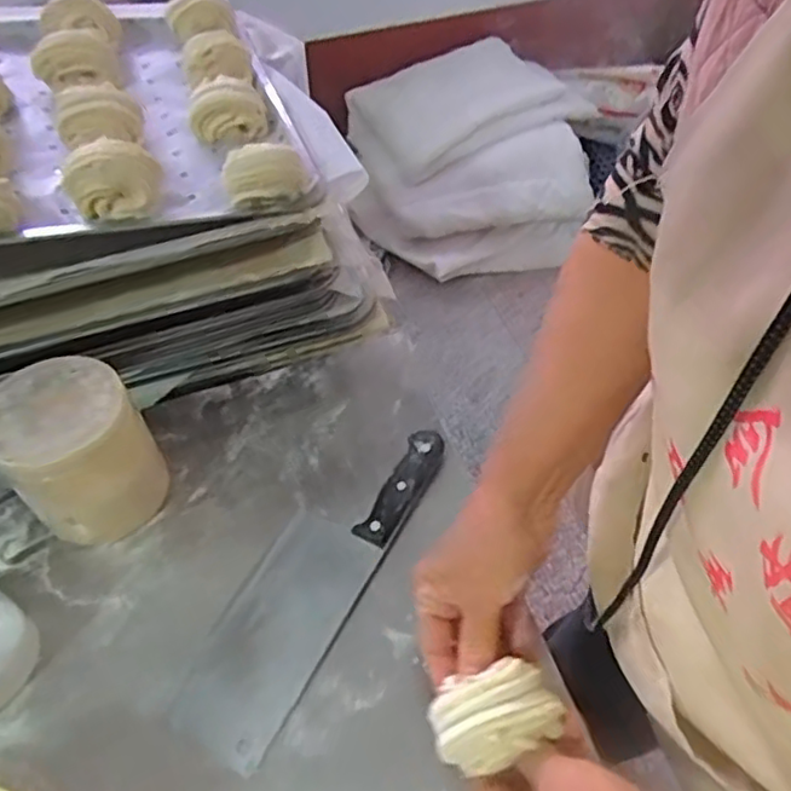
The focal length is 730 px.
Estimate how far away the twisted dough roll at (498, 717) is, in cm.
41.4
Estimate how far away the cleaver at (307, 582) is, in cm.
56.5
